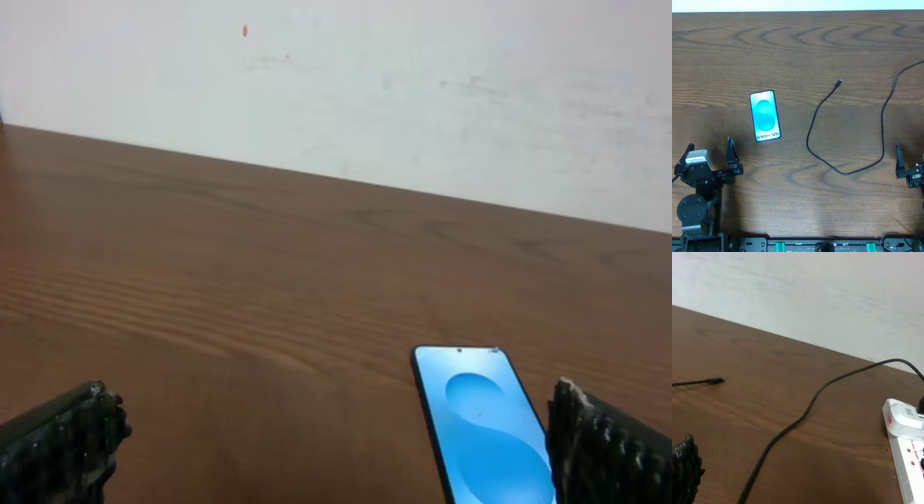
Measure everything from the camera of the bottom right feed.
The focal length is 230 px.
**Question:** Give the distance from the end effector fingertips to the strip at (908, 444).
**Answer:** 286 millimetres

